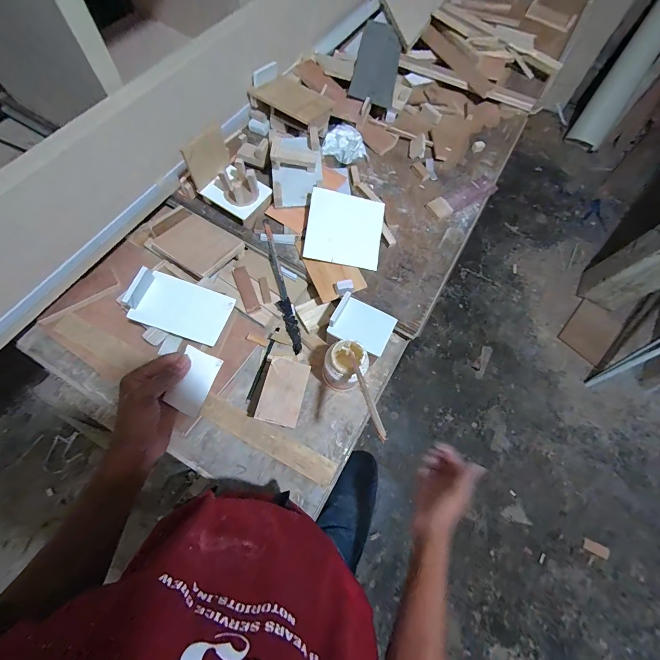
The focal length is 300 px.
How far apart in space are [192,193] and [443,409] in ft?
4.39

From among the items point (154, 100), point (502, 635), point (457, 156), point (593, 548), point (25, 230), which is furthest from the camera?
point (593, 548)

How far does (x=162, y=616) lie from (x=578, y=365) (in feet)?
6.29

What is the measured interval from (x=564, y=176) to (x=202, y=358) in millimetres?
2681

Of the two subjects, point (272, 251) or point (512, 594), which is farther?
point (512, 594)

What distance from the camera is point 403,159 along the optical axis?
31.62 inches

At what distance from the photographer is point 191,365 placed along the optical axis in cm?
34.5

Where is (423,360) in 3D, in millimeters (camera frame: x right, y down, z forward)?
(465, 149, 1500)

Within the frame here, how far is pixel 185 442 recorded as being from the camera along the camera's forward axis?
582 millimetres

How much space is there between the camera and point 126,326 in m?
0.66

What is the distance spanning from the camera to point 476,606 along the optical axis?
118.0 centimetres

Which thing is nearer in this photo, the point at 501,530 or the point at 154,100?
the point at 154,100

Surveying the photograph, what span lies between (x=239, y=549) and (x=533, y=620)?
1.54 m

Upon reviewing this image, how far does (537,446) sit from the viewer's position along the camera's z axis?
1411 mm

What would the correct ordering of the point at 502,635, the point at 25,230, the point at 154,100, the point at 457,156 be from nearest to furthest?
1. the point at 25,230
2. the point at 154,100
3. the point at 457,156
4. the point at 502,635

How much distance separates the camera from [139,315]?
0.57 m

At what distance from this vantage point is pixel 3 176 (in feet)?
1.53

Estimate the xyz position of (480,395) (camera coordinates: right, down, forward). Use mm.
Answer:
(734, 320, 1473)

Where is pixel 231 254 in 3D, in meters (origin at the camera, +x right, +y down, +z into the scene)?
(-0.215, -0.165, 0.656)

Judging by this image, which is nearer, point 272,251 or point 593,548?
point 272,251

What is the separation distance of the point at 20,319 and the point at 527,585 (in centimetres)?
185.6

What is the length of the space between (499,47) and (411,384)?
4.168ft

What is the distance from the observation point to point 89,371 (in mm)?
619
